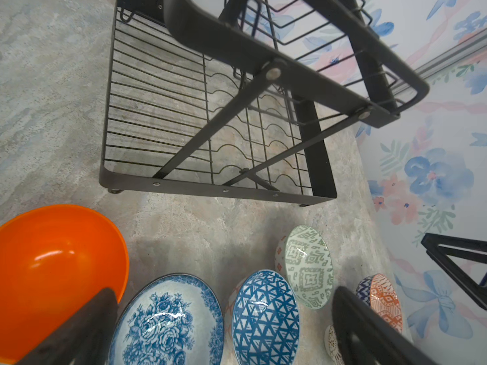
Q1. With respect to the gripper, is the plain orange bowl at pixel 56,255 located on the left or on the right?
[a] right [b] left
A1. [b] left

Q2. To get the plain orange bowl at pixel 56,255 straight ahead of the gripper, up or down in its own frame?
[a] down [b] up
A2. [a] down

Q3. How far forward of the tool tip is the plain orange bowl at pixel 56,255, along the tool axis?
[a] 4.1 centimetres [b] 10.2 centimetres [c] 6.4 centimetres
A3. [b] 10.2 centimetres

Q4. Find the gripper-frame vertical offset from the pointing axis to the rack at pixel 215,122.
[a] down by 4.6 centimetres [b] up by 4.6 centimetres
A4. [b] up by 4.6 centimetres

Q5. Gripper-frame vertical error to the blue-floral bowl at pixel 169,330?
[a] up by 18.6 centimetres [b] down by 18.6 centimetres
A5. [b] down by 18.6 centimetres

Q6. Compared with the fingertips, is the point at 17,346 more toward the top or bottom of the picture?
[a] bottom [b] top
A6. [a] bottom

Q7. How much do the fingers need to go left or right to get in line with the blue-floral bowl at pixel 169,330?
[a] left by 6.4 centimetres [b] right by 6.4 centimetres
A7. [a] left by 6.4 centimetres

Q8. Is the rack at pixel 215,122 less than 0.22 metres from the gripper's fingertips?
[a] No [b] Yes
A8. [b] Yes

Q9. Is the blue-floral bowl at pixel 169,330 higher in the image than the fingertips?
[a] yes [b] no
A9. [b] no

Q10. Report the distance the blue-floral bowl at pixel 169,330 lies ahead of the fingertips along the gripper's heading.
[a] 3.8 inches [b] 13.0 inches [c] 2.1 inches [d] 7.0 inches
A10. [a] 3.8 inches

